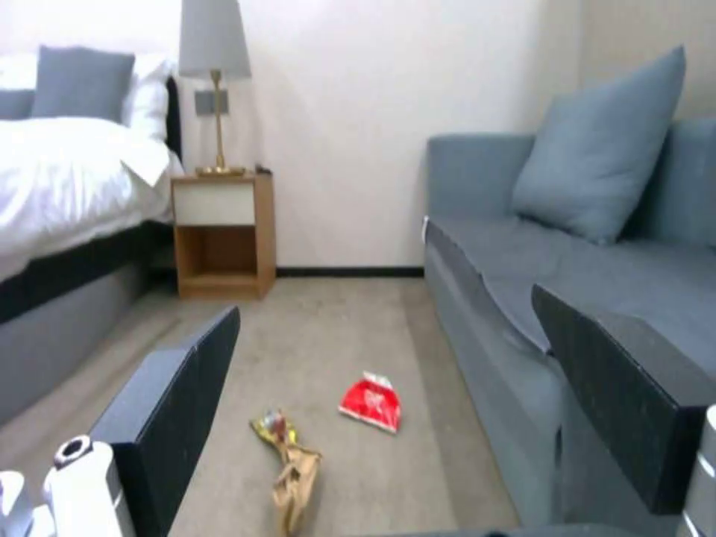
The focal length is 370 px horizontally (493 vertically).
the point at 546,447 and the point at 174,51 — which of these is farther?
the point at 174,51

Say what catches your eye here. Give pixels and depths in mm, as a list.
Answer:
- packet (371, 403): 951 mm

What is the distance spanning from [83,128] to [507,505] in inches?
63.95

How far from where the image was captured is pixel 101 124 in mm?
1397

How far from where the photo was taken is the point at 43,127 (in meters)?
1.188

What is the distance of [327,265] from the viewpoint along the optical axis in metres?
2.045

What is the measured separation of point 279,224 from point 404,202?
688 millimetres

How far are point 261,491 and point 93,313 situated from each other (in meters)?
0.940

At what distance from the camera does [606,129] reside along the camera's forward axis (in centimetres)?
119.3

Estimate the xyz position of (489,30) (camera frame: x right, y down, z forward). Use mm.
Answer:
(659, -880, 1825)

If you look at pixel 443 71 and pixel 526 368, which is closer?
pixel 526 368

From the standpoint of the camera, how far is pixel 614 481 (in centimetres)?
46.7

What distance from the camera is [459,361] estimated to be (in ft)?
3.605

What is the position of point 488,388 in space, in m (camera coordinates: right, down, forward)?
(0.286, 0.203, 0.801)

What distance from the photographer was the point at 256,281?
173.8 centimetres

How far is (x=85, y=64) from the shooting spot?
1.560m

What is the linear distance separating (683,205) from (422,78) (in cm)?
117.3

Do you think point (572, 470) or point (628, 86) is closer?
point (572, 470)
